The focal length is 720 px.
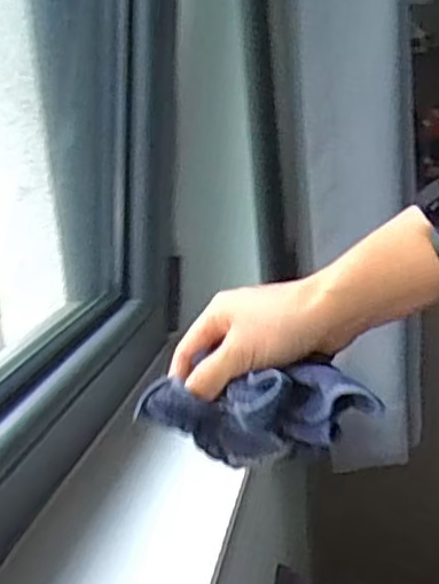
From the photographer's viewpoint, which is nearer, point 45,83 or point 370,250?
point 370,250

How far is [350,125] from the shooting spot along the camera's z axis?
2.861 ft

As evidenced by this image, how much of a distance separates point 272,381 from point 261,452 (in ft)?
0.25

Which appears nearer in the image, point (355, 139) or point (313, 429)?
point (313, 429)

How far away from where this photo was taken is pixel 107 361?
2.328 ft

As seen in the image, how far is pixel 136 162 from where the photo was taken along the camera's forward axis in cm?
79.5

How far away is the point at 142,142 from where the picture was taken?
800 millimetres

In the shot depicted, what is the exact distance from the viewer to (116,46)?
73.2cm

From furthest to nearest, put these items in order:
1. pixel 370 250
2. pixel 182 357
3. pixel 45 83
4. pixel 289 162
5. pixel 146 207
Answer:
pixel 289 162 → pixel 146 207 → pixel 45 83 → pixel 182 357 → pixel 370 250

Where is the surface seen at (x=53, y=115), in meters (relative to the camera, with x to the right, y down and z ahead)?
(-0.176, -0.187, 0.739)

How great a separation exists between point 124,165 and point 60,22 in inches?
6.50

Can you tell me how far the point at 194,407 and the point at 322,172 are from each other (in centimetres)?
46.3

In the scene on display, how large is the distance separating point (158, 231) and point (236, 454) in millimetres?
378

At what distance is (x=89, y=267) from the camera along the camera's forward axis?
0.76 m

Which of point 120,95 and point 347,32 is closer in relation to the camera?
point 120,95

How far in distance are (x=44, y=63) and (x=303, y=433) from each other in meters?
0.47

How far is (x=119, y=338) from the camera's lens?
2.392 ft

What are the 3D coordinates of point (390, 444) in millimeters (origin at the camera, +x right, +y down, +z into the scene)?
(218, 194, 942)

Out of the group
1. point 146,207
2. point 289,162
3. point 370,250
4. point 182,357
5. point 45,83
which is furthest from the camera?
point 289,162

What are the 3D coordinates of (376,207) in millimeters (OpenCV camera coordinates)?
(186, -101, 851)

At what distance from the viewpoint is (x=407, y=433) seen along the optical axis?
37.36 inches

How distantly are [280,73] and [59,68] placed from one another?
0.992ft

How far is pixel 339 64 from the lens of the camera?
2.841ft
